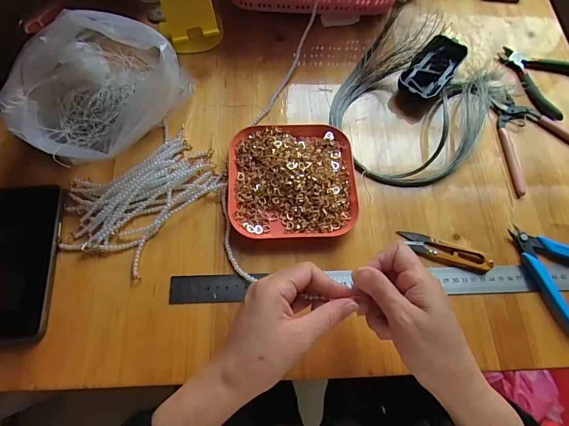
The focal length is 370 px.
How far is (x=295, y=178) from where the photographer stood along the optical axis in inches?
16.40

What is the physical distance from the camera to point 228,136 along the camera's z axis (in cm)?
45.8

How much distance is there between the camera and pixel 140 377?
35.0 centimetres

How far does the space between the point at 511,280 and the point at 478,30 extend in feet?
1.227

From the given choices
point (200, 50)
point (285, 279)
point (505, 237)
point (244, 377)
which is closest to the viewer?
point (244, 377)

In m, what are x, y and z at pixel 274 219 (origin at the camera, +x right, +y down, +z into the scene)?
(-0.011, 0.008, 0.411)

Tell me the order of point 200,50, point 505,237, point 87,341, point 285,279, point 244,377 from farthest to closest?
point 200,50
point 505,237
point 87,341
point 285,279
point 244,377

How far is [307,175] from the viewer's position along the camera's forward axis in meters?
0.418

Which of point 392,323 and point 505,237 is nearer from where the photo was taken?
point 392,323

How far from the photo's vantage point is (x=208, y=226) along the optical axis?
412mm

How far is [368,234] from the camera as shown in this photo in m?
0.415

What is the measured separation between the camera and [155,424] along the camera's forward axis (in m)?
0.266

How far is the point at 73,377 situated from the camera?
0.348 metres

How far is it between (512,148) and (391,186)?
0.170 metres

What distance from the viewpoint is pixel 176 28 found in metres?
0.461

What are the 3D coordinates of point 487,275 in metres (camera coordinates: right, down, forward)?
(0.220, 0.067, 0.402)

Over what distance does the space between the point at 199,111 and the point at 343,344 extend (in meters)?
0.324

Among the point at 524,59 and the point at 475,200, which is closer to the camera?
the point at 475,200

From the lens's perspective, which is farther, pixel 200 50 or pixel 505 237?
pixel 200 50

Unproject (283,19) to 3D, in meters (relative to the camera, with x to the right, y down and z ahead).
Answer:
(-0.001, -0.280, 0.536)

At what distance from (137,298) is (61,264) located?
0.090 m

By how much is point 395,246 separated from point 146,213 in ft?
0.881

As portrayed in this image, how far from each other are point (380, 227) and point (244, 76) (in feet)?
0.881
